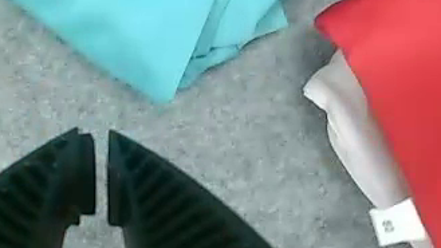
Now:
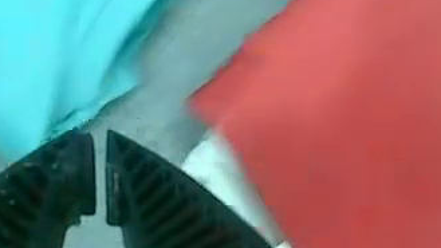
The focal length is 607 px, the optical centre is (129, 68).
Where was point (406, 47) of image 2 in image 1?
out of view
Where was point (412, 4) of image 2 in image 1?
out of view
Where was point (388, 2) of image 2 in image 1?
out of view
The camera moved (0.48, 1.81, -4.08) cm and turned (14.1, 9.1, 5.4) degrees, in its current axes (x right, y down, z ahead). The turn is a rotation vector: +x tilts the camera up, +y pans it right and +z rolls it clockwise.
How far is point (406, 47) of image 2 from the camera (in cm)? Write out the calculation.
Same point in image 1: out of view, so can't triangulate
Depth ≈ 24.9 cm
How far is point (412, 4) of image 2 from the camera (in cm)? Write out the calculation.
Same point in image 1: out of view, so can't triangulate
Depth ≈ 25.2 cm
